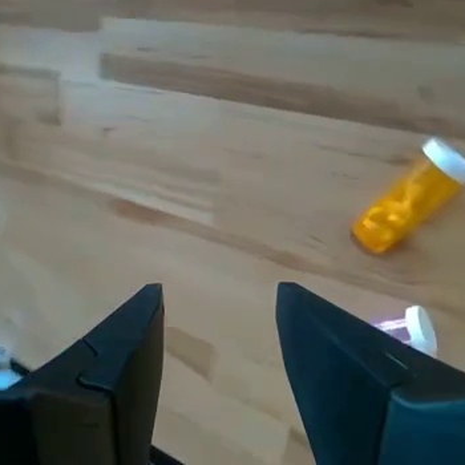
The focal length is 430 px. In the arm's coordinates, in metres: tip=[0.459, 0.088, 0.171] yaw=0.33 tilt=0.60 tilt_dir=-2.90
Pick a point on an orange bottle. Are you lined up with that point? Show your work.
Orange bottle: at (413, 198)
Going straight down, the gripper lands at: (378, 184)
Error right in the picture ≈ 0.020 m
Error up in the picture ≈ -0.004 m
Picture right, in the arm's axes = (cos(yaw), sin(yaw)) = (cos(0.33), sin(0.33)) = (0.946, 0.324)
Picture up, in the arm's axes = (-sin(yaw), cos(yaw)) = (-0.324, 0.946)
Move = error right × picture right + error up × picture up = 0.020 × (0.946, 0.324) + (-0.004) × (-0.324, 0.946) = (0.020, 0.003) m
Goal = tip + move = (0.459, 0.088) + (0.020, 0.003) = (0.479, 0.091) m
Distance to move = √(0.020² + 0.003²) = 0.02022 m
Lined up (within 0.02 m)? 0.02022 ≥ 0.02, so no
